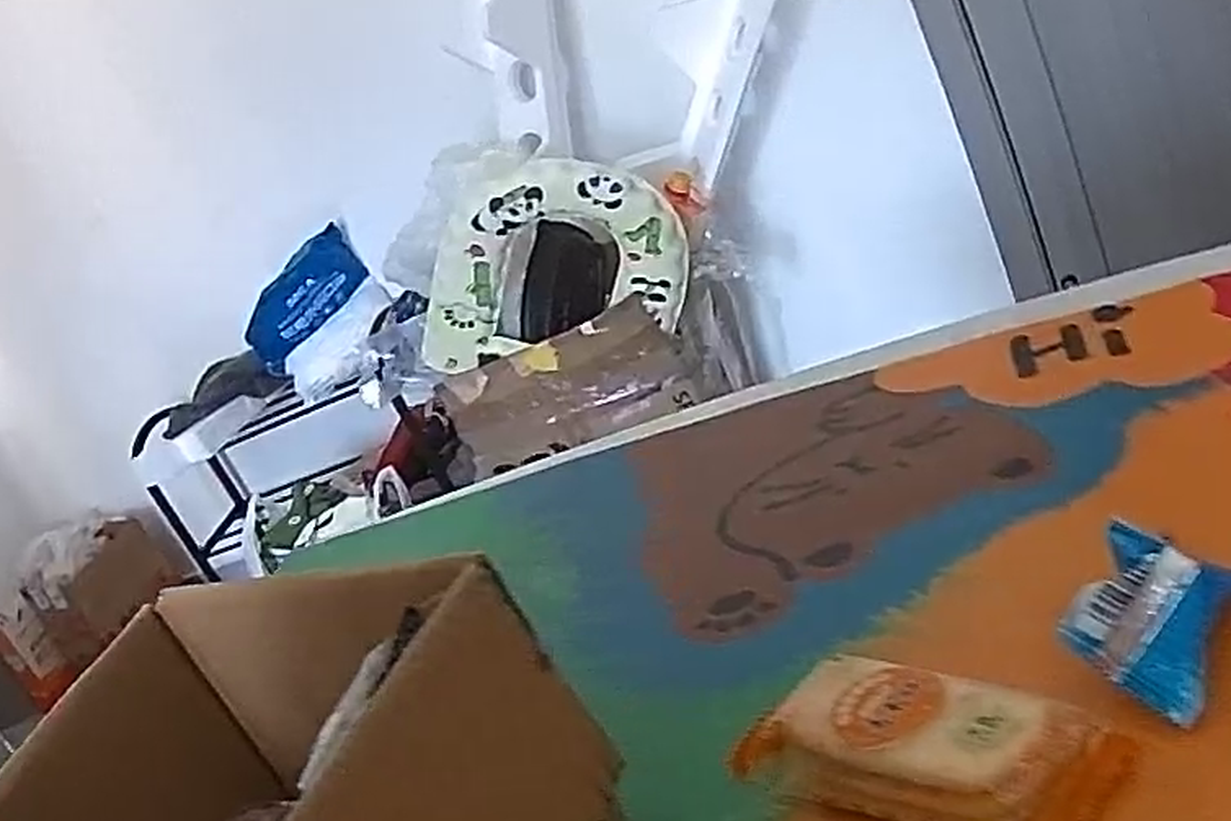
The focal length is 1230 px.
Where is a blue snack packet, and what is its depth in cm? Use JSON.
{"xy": [1143, 627], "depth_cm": 30.5}
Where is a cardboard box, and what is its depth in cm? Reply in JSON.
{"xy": [482, 776], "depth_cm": 28.5}
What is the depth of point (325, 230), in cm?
198.9
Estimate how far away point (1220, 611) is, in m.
0.31
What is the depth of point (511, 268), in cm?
168.3
